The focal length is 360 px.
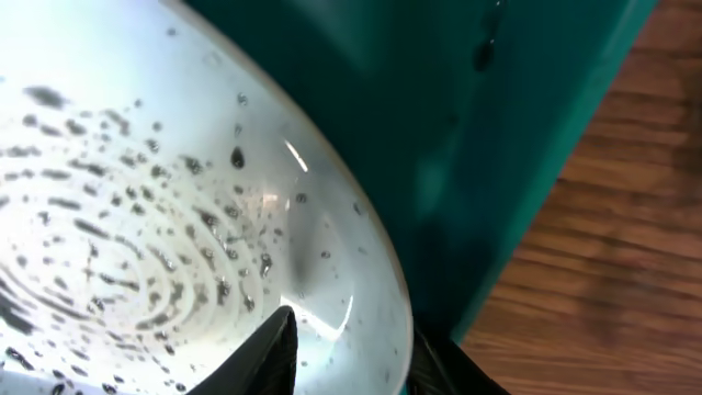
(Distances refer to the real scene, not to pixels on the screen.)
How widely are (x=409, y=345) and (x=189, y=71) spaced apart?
0.253 feet

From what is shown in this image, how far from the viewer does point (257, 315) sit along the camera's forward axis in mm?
104

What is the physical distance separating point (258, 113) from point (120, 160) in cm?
3.5

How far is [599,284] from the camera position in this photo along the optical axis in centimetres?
9.9

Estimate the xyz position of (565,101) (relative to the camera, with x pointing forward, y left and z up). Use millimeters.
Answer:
(57, -35, 15)

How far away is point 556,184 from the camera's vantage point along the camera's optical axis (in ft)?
0.27

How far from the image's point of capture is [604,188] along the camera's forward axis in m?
0.08

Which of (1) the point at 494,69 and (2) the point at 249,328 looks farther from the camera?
(2) the point at 249,328

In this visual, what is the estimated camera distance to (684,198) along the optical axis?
81 mm

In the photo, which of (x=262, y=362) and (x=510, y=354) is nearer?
(x=262, y=362)

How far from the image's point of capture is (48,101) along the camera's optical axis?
0.241ft

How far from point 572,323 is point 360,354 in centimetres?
6.7

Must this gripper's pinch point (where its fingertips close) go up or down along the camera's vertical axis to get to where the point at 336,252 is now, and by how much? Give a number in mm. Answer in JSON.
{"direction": "up", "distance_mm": 21}

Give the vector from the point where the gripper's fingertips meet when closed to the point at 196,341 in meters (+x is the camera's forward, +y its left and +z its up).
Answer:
(0.018, 0.048, -0.012)

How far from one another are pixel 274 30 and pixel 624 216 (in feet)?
0.30

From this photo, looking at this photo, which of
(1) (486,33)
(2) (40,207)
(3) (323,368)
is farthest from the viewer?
(3) (323,368)

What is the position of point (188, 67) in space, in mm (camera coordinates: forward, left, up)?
(69, 31, 25)

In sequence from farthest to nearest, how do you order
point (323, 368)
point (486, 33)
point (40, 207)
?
point (323, 368) → point (40, 207) → point (486, 33)

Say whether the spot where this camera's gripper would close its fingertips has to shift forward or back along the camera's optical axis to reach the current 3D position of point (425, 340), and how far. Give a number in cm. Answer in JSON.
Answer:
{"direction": "back", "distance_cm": 2.2}

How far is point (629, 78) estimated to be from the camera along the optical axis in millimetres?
68

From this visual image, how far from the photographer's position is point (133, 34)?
66 millimetres

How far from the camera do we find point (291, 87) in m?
0.07

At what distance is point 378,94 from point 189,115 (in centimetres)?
4.0

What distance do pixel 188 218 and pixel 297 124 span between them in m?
0.04

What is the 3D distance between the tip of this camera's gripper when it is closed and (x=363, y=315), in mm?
5

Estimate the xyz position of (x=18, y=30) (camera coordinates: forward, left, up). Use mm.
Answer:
(67, 62, 31)

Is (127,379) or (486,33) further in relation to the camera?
(127,379)
